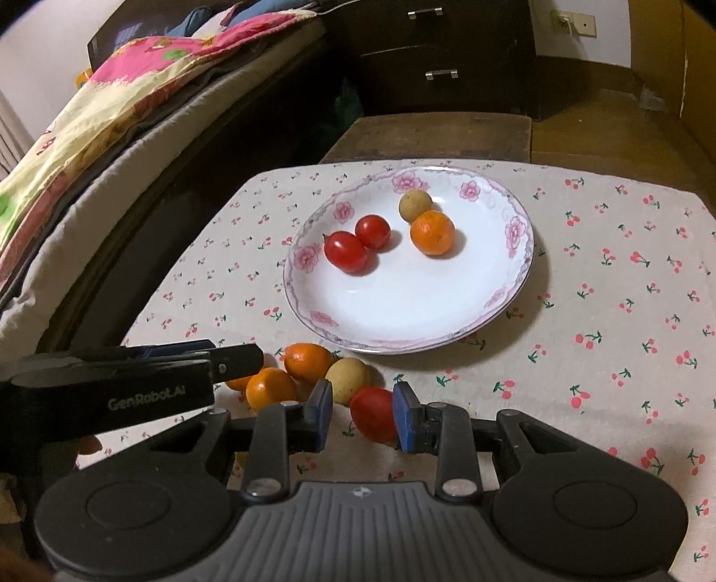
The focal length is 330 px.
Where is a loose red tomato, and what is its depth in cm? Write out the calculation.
Position in the image: (372, 414)
Endpoints: (368, 386), (376, 443)
Span in pixels = √((376 - 368)² + (443 - 386)²) = 58 px
Actual span ≈ 3.4 cm
Distance from the camera = focal length × actual span / span in pixels = 330 × 3.4 / 58 = 19.3 cm
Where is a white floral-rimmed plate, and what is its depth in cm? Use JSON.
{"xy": [403, 314], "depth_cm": 23.4}
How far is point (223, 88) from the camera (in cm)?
45.2
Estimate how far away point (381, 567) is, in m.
0.038
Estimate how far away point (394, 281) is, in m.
0.252
